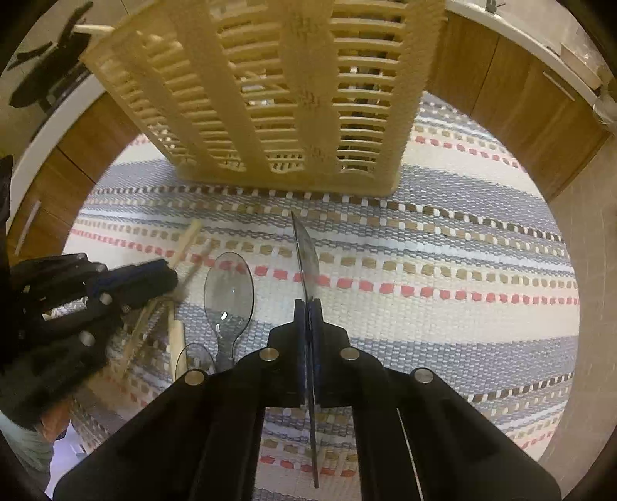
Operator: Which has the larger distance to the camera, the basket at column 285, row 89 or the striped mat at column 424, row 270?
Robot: Between the striped mat at column 424, row 270 and the basket at column 285, row 89, the one that lies farther from the camera is the striped mat.
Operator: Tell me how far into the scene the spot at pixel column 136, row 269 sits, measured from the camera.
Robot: Along the camera's viewing axis, the spot at pixel column 136, row 269 is 108 millimeters out.
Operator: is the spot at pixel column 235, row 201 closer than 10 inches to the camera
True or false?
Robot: True.
